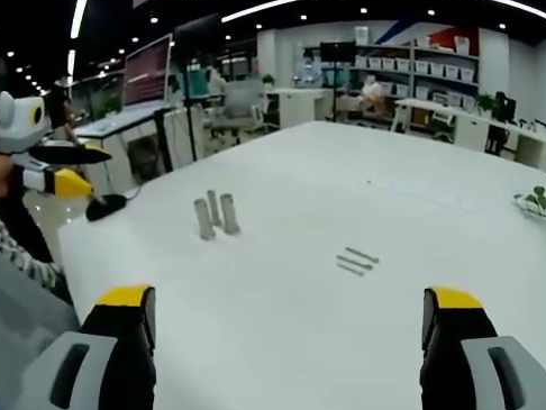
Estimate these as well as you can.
> Work out which of the spot at pixel (242, 92) and the spot at pixel (217, 262) is closer to the camera.
spot at pixel (217, 262)
> Need depth of the spot at pixel (408, 211) from the camera. Give it in cm. Just the number.
40.1
> In this picture, how far from the camera is the spot at pixel (175, 194), in cm? Just the number.
51.2
> I'd like the distance from the camera to the spot at pixel (225, 203). Give it in cm. Just the number.
35.6
